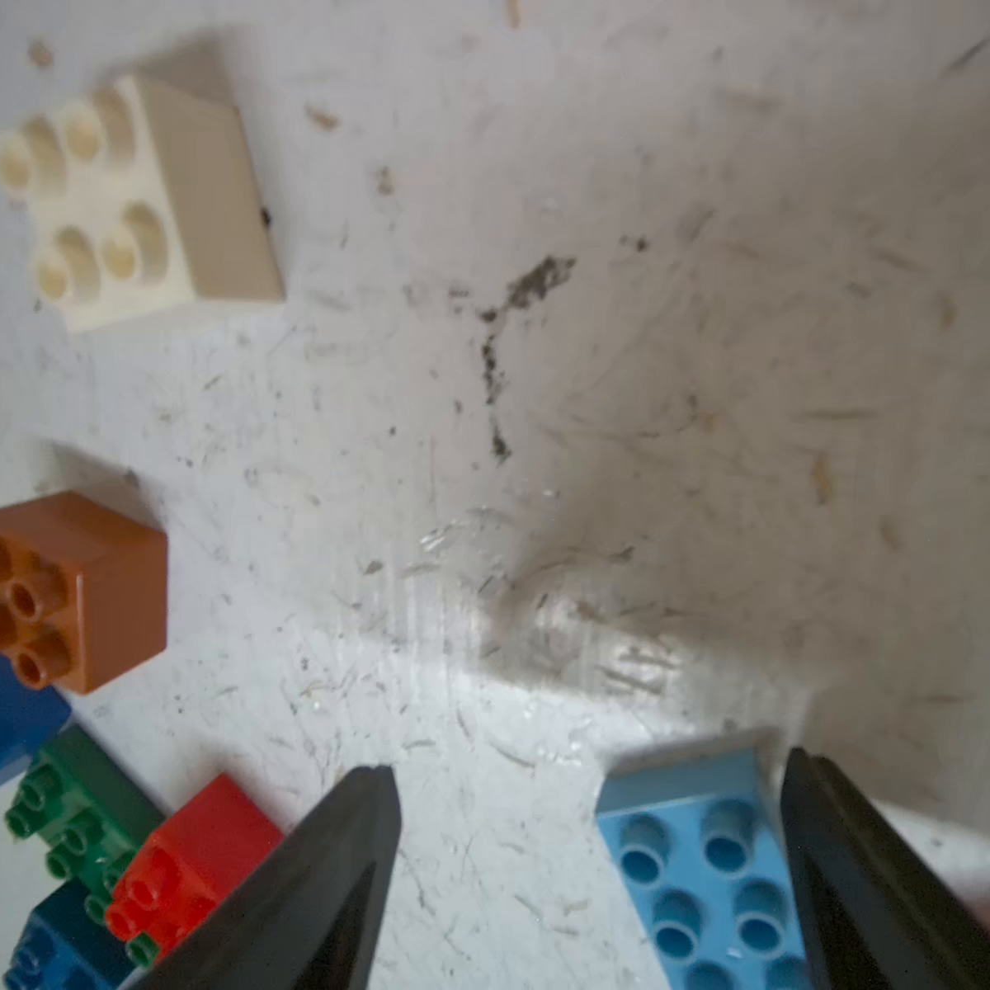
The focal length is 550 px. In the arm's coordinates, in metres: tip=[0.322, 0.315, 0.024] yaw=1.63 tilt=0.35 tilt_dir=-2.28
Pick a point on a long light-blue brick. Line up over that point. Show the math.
Long light-blue brick: pixel (710, 866)
Spot straight below the gripper: (607, 722)
Error right in the picture: about 0.022 m
Error up in the picture: about -0.013 m
Picture right, in the arm's axes = (cos(yaw), sin(yaw)) = (cos(1.63), sin(1.63)) = (-0.059, 0.998)
Picture up, in the arm's axes = (-sin(yaw), cos(yaw)) = (-0.998, -0.059)
Move = error right * picture right + error up * picture up = 0.022 * (-0.059, 0.998) + (-0.013) * (-0.998, -0.059) = (0.012, 0.023) m
Target = tip + move = (0.322, 0.315) + (0.012, 0.023) = (0.334, 0.338) m
Distance to move = sqrt(0.012^2 + 0.023^2) = 0.026 m
Lined up before the move (within 0.02 m)? 0.026 >= 0.02, so no
